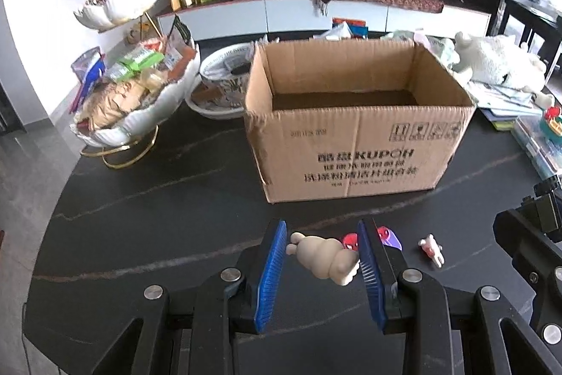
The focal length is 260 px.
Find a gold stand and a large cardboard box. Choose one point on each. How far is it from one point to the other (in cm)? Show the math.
Gold stand: at (101, 153), depth ≈ 30.9 cm
Large cardboard box: at (349, 117), depth ≈ 23.1 cm
Gap across the image ≈ 37.3 cm
Depth gap = 30.9 - 23.1 = 7.8 cm
Straight-line distance = √(gap across the image² + depth gap²) = √(37.3² + 7.8²) = 38.1 cm
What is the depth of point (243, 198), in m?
0.344
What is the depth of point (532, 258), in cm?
7.4
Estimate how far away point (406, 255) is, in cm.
28.9
